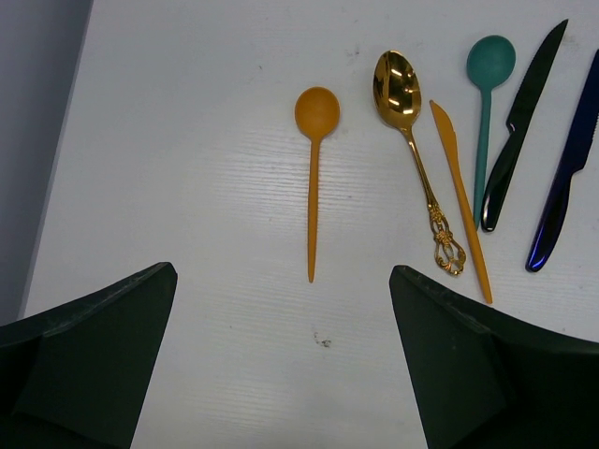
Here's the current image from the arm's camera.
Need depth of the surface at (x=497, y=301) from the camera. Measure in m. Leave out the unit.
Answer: 0.304
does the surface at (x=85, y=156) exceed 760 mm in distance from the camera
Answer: No
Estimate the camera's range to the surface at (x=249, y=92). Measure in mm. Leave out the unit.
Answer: 356
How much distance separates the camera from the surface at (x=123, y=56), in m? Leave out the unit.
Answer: 0.377
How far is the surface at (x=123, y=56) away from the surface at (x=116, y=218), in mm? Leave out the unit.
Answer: 172
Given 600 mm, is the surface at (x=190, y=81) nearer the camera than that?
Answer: Yes
